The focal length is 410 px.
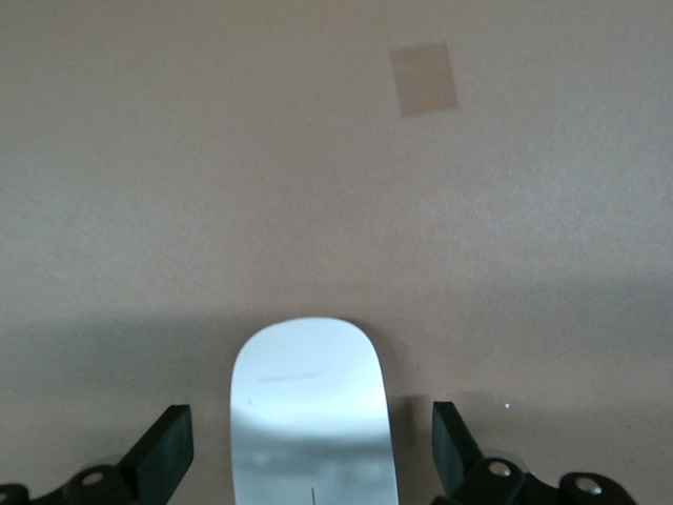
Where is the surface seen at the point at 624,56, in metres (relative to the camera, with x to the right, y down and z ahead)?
(0.113, -0.080, 0.161)

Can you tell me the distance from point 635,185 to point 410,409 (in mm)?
125

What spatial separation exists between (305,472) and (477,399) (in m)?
0.071

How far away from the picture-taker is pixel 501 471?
10.2cm

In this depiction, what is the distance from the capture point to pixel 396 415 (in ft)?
0.523

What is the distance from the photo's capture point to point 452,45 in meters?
0.165

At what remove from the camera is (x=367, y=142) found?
166 mm

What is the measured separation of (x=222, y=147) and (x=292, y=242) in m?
0.050

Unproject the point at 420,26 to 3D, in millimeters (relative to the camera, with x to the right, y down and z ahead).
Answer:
(33, -95, 167)

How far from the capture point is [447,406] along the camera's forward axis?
14.3cm

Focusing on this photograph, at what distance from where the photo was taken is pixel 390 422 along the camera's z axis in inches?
6.28

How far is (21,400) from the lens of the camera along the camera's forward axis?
16.9 centimetres

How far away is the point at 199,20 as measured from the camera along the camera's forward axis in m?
0.173

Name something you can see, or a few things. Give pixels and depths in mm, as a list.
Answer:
- mouse (311, 416): 146 mm

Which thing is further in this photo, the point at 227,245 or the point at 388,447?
the point at 227,245

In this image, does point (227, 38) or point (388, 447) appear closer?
point (388, 447)

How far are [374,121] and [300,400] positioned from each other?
112 millimetres
